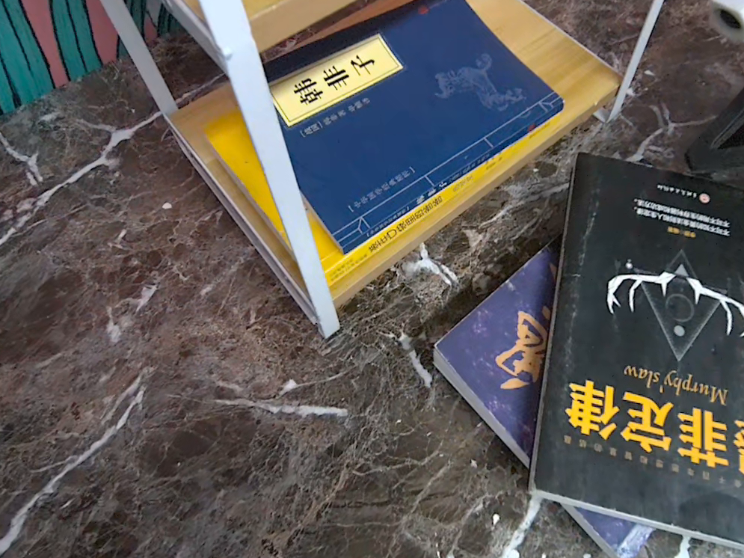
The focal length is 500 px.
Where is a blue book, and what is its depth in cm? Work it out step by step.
Position in the image: (404, 99)
Edges: (352, 26), (454, 181)
Apparent span = √((454 − 352)² + (181 − 26)²) = 186 px
Physical span ≈ 13.2 cm
Distance from the camera = focal length × physical span / apparent span = 500 × 13.2 / 186 = 35.5 cm
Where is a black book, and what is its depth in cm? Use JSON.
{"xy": [674, 426], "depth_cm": 27.4}
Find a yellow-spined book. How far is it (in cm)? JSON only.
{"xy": [229, 140], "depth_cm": 34.0}
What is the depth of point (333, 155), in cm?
32.2
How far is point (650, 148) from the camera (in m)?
0.41
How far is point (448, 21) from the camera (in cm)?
37.2
